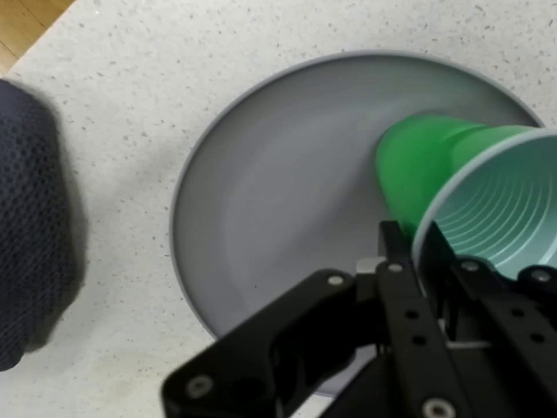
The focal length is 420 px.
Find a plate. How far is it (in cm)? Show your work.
Pixel: (278, 206)
Edge pixels: (178, 277), (451, 63)
Span in the image = sqrt((451 - 178)^2 + (277 - 63)^2) = 347 px
Physical span: about 22.4 cm
Distance from the camera = focal length * physical span / span in the image = 420 * 22.4 / 347 = 27.1 cm
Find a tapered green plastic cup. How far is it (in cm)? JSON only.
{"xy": [531, 193], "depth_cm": 20.1}
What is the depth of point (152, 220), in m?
0.290
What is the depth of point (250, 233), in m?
0.290
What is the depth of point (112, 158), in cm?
27.0
